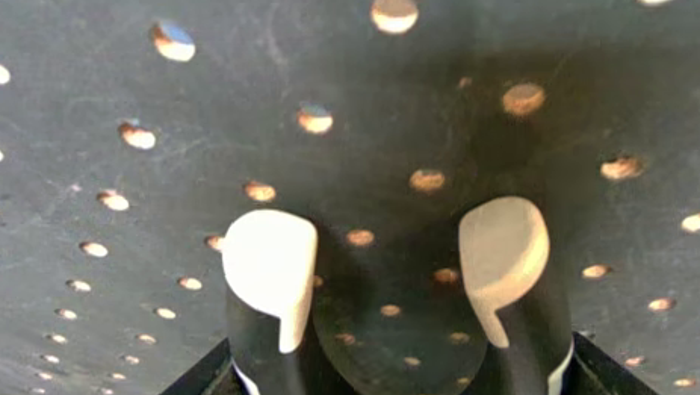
[INFO] estimated depth of the pegboard at (599, 34): 5.0 centimetres
[INFO] range the pegboard at (599, 34) to point (582, 158): 1.8 centimetres
[INFO] depth of point (67, 218): 9.3 centimetres
[INFO] point (44, 150) z-depth: 7.9 centimetres
[INFO] viewer distance to point (582, 158): 6.3 centimetres
[INFO] sensor-to-point (289, 323) distance: 7.6 centimetres
[INFO] point (461, 286) distance from lens: 9.1 centimetres
[INFO] point (451, 109) camera range: 6.1 centimetres
